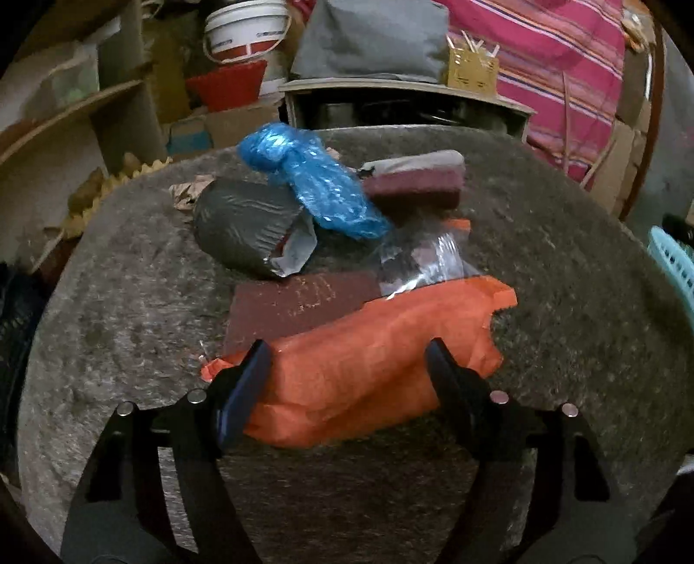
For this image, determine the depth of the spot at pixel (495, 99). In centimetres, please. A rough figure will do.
That's 57 centimetres.
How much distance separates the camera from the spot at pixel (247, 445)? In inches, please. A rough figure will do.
Somewhere near 4 inches.
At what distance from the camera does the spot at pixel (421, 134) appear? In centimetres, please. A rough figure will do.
Depth: 36 centimetres.
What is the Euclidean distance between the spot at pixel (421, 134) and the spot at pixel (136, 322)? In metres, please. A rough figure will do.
0.42 metres or so.
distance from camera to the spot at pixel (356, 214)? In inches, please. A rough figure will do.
6 inches.
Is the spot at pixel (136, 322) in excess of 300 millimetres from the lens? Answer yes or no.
No.
